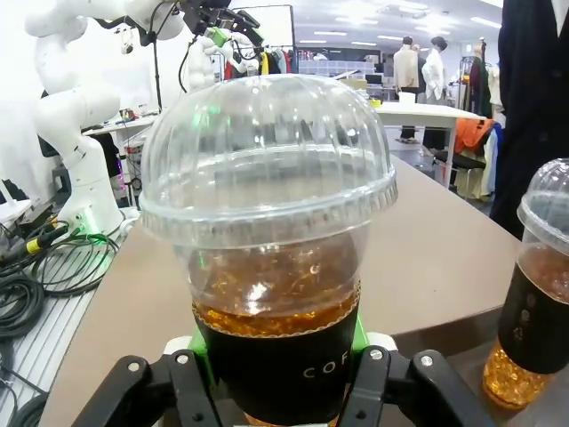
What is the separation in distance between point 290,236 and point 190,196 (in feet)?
0.091

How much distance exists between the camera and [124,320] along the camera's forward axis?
29.6cm

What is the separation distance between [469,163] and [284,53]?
9.655 feet

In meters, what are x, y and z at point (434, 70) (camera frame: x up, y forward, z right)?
(2.064, 3.739, 2.025)

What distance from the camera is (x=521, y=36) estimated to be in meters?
0.439

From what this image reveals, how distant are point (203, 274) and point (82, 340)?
0.885 feet

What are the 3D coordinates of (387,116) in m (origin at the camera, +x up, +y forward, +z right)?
(0.663, 1.893, 0.640)

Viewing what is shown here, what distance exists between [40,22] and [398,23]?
6210 millimetres

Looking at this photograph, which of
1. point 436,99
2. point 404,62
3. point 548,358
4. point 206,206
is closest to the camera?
point 206,206

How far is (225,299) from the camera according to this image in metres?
0.094

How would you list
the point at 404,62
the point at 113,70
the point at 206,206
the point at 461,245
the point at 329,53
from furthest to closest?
1. the point at 329,53
2. the point at 404,62
3. the point at 113,70
4. the point at 461,245
5. the point at 206,206

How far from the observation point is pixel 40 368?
0.368m

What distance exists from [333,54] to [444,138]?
248.4 centimetres

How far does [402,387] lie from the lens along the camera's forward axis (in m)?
0.090

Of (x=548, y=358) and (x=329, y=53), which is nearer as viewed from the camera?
(x=548, y=358)

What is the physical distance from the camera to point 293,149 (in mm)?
80

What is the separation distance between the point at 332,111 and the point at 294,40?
5011mm

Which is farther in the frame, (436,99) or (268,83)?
(436,99)

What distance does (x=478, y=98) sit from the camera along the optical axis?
3944mm

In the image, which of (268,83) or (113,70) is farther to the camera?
(113,70)

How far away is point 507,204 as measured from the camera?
545mm

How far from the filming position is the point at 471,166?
2.536 m

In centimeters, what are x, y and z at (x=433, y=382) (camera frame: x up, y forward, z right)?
(-4.9, 8.2, 4.5)
